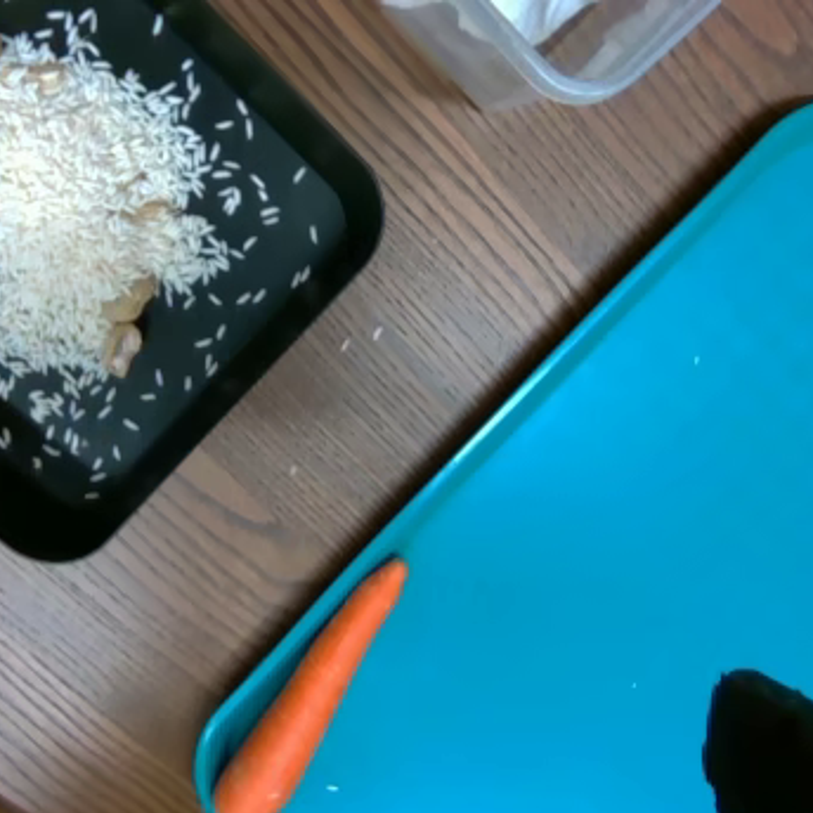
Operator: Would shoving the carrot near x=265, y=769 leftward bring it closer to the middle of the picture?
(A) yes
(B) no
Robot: B
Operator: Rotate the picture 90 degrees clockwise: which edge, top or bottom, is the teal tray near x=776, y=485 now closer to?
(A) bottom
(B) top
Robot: A
